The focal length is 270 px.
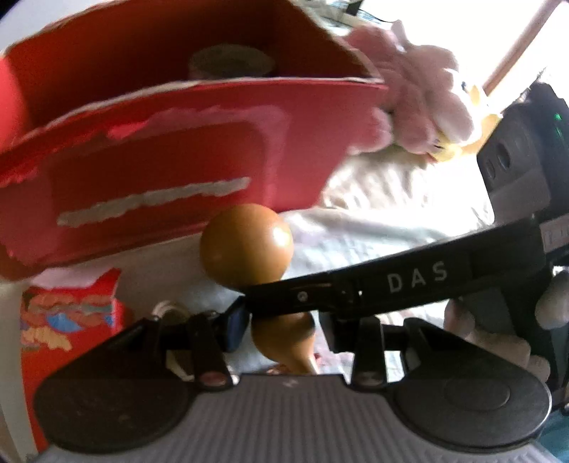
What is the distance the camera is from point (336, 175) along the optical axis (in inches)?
9.97

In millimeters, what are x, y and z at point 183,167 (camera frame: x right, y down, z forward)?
(-51, -32, 113)

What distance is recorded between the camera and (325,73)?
153mm

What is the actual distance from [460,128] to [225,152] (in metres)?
0.24

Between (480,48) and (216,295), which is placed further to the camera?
(480,48)

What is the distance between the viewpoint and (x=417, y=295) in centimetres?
7.4

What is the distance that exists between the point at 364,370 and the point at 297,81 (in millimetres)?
106

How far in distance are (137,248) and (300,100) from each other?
5.82 inches

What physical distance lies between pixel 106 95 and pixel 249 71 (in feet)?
0.54

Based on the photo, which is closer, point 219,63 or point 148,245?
point 148,245

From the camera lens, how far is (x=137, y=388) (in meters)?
0.05

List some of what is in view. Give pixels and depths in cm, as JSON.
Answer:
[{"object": "pink plush toy", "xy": [416, 107], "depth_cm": 21.1}, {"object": "red cardboard box", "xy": [160, 156], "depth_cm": 10.0}]

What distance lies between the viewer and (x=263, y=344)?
0.13 m

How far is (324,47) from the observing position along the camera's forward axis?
0.474ft

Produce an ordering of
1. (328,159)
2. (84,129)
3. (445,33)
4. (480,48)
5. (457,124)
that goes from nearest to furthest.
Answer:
(84,129) < (328,159) < (457,124) < (445,33) < (480,48)

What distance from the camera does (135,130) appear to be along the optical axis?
8.1 centimetres

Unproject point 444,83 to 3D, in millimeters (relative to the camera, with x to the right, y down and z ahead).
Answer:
(153, -153, 200)

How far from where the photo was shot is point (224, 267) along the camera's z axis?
140mm
